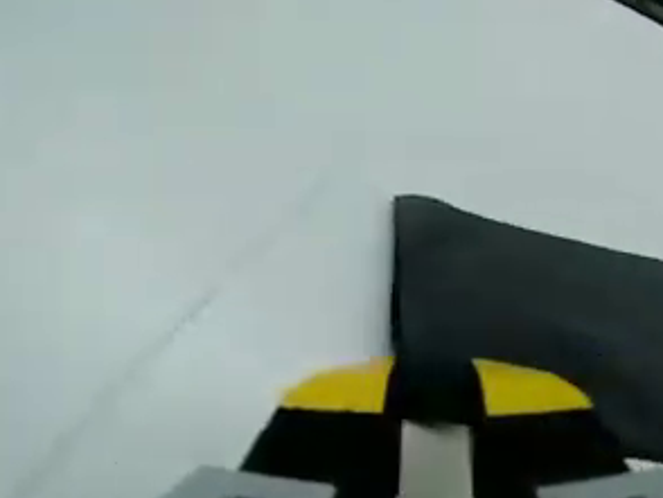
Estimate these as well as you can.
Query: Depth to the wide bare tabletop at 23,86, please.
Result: 21 centimeters
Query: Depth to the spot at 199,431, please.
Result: 12 centimeters
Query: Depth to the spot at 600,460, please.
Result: 7 centimeters
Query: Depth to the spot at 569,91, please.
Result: 33 centimeters
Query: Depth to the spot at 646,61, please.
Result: 45 centimeters
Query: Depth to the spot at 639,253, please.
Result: 20 centimeters
